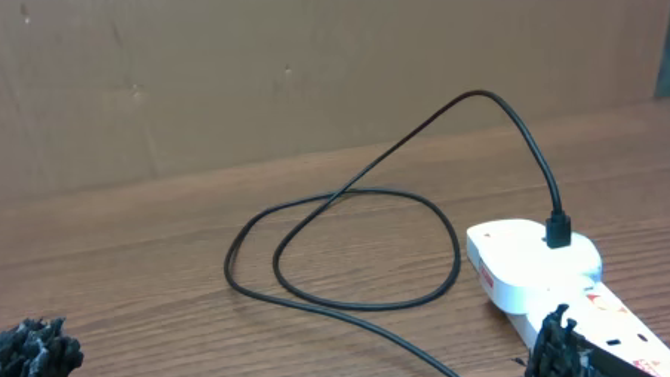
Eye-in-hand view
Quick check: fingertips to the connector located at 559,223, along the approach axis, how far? 18.5 cm.
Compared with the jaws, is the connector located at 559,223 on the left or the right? Right.
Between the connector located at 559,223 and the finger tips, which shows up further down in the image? The finger tips.
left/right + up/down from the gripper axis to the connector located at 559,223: Right: 15.9 cm; down: 8.0 cm.
